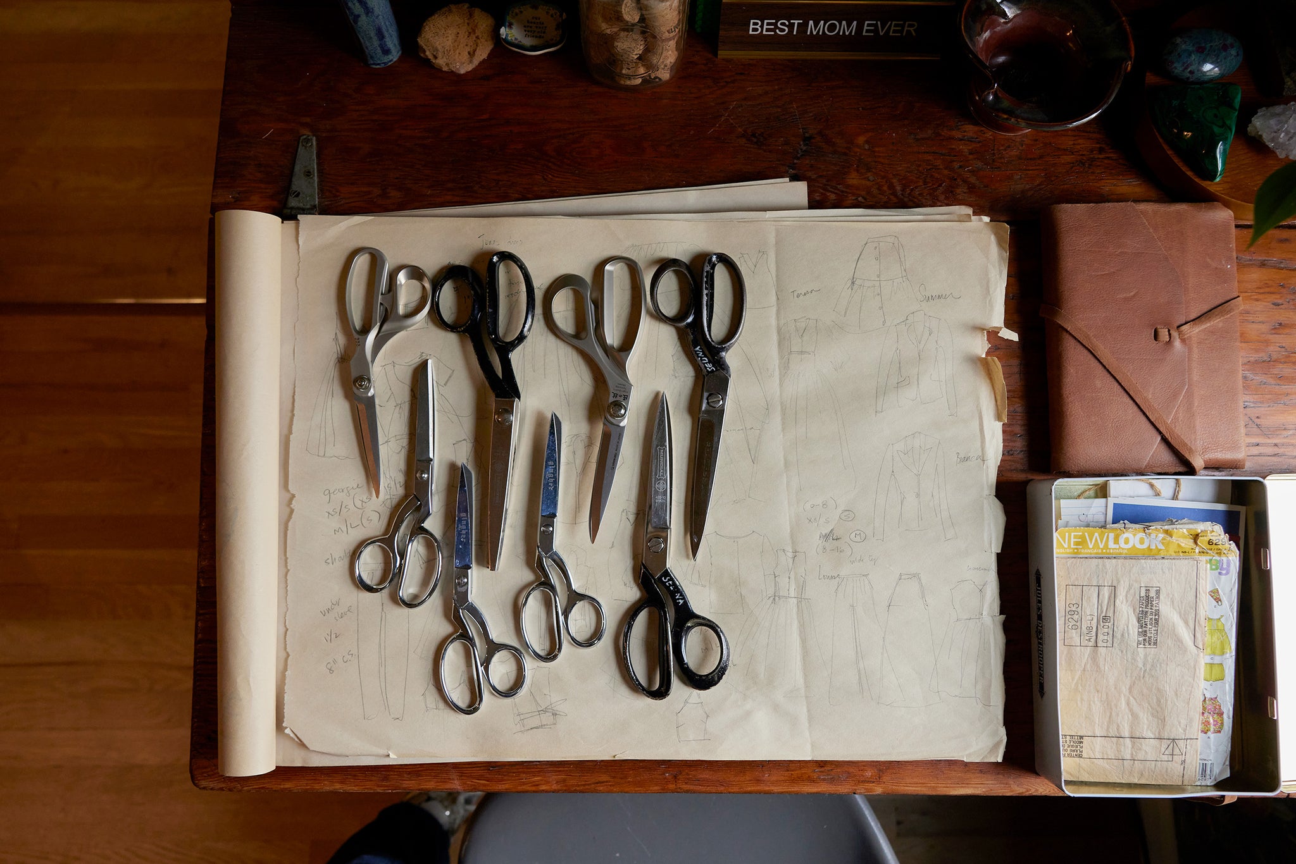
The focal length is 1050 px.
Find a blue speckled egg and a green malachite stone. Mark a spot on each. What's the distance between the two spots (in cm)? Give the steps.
Blue speckled egg: at (1202, 56), depth ≈ 84.1 cm
Green malachite stone: at (1198, 123), depth ≈ 83.1 cm
Offset in the image plane ≈ 5.7 cm
Depth offset = 84.1 - 83.1 = 1.0 cm
Total distance = sqrt(offset in the image plane^2 + depth offset^2) = sqrt(5.7^2 + 1.0^2) = 5.8 cm
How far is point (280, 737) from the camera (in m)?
0.84
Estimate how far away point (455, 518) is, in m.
0.85
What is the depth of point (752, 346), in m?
0.86
